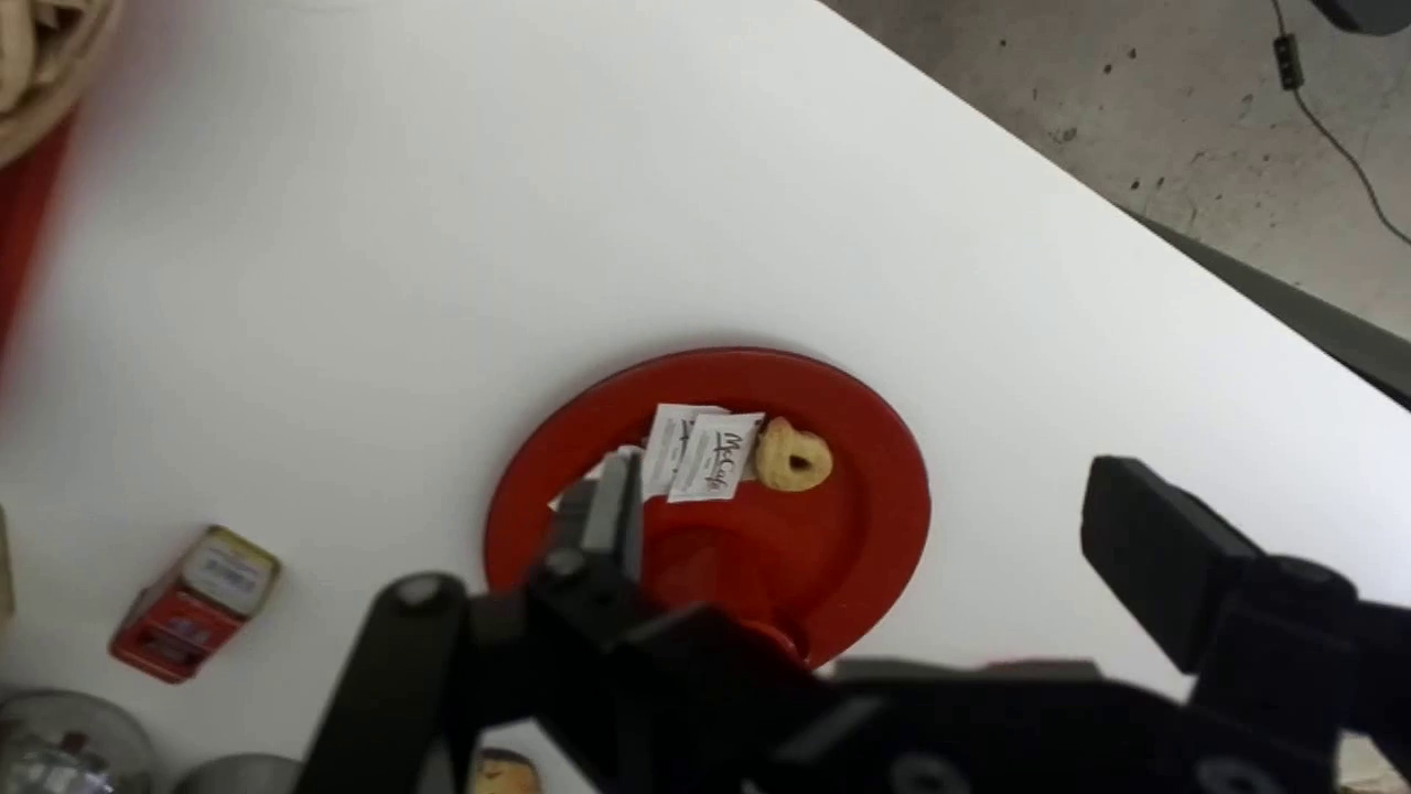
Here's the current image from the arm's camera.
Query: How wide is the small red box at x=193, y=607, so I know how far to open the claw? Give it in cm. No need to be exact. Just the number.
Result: 5
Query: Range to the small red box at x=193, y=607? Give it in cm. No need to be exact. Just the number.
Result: 41
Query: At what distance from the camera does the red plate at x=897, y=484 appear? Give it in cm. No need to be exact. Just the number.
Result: 48
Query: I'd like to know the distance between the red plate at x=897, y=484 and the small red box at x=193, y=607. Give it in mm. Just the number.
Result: 384
